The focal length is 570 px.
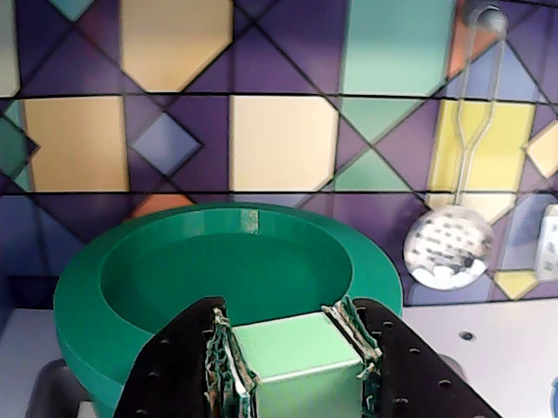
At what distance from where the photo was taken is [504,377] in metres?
0.336

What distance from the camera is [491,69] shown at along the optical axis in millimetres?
307

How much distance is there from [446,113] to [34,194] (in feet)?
0.775

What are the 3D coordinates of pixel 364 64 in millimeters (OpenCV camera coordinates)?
(34, -74, 296)

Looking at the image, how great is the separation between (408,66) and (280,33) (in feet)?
0.231

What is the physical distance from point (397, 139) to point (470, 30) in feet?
0.232

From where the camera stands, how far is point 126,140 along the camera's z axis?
29.9 centimetres

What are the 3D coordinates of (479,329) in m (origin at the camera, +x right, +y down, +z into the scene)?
(0.121, 0.083, 0.378)

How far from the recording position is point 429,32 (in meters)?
0.293

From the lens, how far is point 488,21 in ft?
0.963

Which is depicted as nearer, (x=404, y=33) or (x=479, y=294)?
(x=404, y=33)

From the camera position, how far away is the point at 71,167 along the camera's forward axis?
0.999ft

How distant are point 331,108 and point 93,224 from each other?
15.1cm

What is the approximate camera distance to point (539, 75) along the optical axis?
1.030 ft

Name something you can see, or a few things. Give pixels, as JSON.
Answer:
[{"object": "slotted spoon", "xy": [446, 248]}, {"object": "lid", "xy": [131, 288]}]

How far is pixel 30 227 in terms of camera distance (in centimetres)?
32.1
